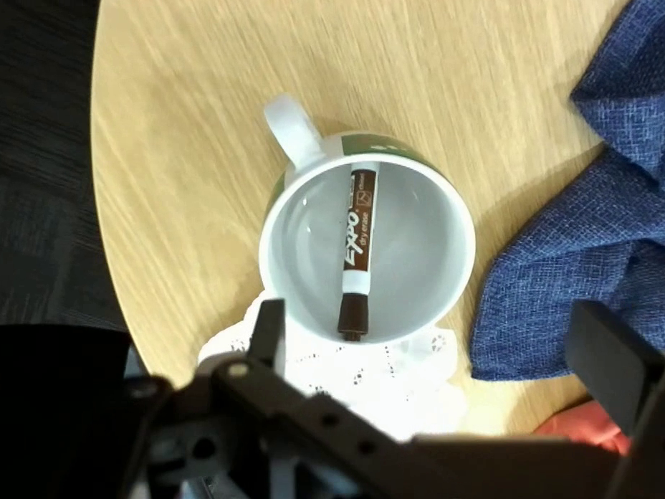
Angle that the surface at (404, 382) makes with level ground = 10°
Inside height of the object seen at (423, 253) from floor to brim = 8 centimetres
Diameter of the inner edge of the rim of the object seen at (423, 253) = 11 centimetres
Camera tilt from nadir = 25°
